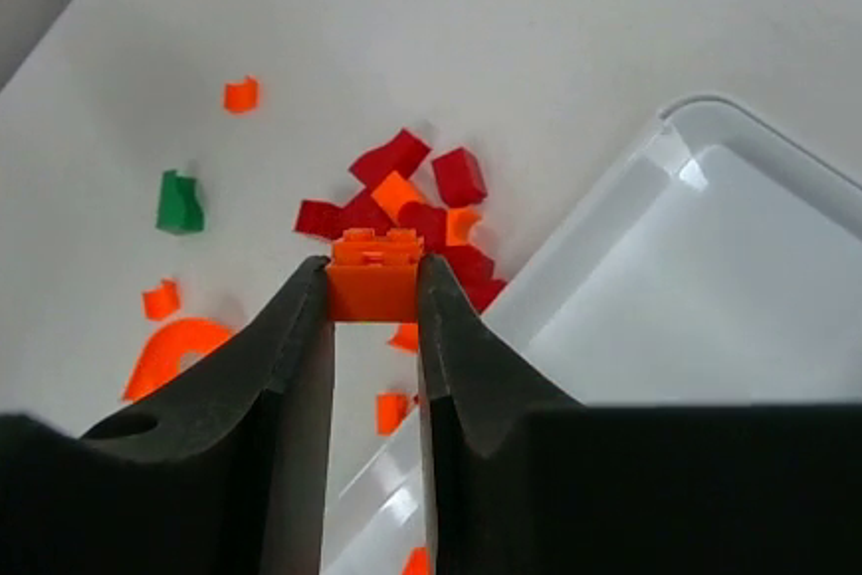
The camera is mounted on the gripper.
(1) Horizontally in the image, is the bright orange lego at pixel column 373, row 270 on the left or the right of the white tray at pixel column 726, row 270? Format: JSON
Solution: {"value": "left"}
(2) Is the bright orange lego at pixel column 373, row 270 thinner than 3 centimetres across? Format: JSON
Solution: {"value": true}
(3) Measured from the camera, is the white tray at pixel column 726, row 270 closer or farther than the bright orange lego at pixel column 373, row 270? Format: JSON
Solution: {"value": "farther"}
